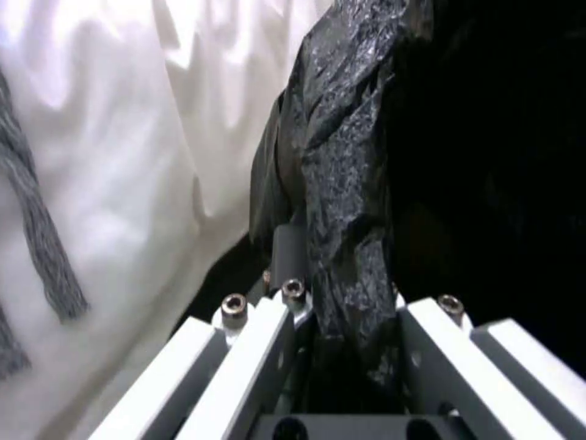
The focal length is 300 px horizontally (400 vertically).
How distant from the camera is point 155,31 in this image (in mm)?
208

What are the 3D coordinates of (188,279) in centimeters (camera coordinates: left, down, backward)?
(9.1, 3.9, -26.0)

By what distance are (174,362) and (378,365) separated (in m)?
0.059

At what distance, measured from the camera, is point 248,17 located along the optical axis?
11.19 inches

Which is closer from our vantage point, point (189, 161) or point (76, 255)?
point (76, 255)

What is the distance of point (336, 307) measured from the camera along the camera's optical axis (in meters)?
0.094

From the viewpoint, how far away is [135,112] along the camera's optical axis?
0.198 metres

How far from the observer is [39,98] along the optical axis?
0.517 feet

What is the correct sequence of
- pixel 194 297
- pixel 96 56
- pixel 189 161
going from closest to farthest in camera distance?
pixel 96 56 < pixel 189 161 < pixel 194 297

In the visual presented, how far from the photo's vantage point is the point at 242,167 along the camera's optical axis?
0.946ft

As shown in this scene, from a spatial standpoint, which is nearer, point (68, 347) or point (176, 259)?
point (68, 347)

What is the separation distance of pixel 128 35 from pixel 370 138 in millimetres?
179

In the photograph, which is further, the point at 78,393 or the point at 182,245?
the point at 182,245

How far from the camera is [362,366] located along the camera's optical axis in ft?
0.302

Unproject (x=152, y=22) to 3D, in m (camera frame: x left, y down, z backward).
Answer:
(0.098, -0.103, -0.206)

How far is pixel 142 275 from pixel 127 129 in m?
0.076

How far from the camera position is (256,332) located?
0.083 meters

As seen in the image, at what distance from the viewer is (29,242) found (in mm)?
155

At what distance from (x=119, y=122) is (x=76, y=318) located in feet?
0.307

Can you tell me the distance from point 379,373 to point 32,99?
0.194m

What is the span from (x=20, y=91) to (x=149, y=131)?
0.225ft

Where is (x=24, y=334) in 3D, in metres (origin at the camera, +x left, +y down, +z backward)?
(0.141, 0.045, -0.155)

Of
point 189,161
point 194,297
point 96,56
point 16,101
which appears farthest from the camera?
point 194,297
